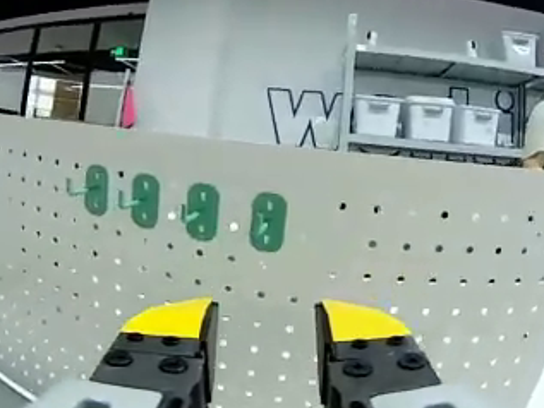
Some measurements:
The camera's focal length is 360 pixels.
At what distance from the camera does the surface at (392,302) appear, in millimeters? 260 mm.
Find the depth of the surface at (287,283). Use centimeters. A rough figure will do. Somewhere near 27 cm.
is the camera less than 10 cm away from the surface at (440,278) No.
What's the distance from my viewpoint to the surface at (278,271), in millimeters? Approximately 271 mm.
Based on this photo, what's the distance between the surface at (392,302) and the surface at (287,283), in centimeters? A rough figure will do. approx 8 cm
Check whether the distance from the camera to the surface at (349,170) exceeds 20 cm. Yes.
